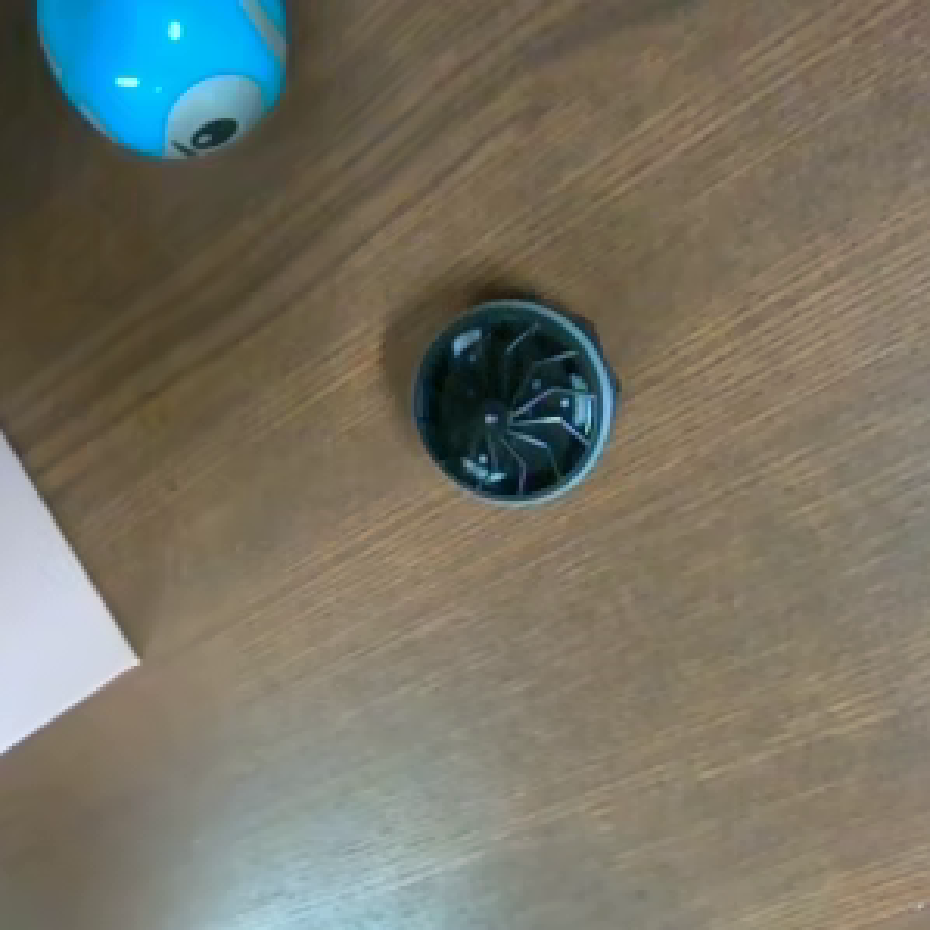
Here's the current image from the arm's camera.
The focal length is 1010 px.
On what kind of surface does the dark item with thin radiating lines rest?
The dark item rests on a brown surface with a wood grain.
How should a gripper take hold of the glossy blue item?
Gently, with an even grip around its curved sides
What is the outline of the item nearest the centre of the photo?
Circular
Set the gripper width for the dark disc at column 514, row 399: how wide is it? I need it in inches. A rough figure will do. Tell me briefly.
2 inches or so.
